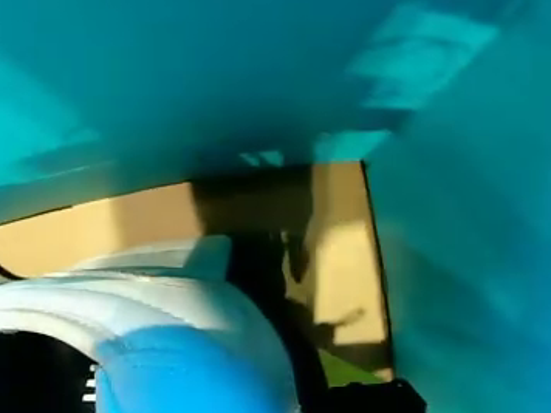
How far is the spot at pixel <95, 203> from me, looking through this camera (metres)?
approximately 0.145 m

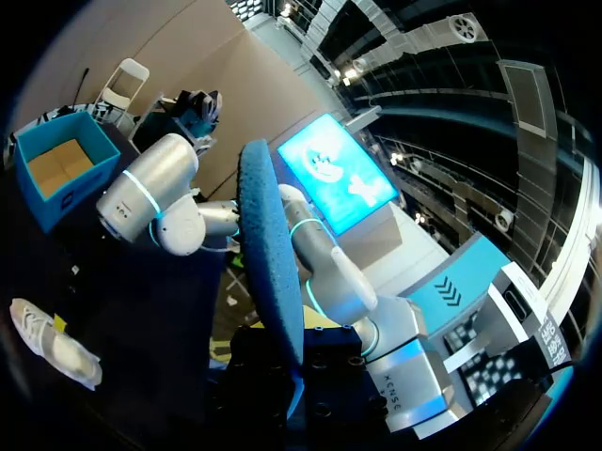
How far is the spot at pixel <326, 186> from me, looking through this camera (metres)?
approximately 1.701 m

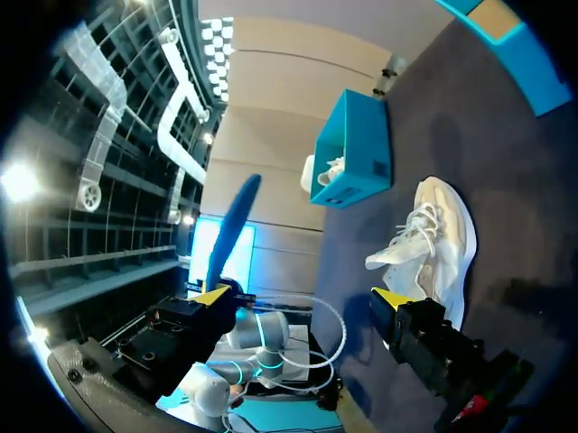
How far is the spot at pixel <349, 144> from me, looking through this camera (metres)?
approximately 0.438 m

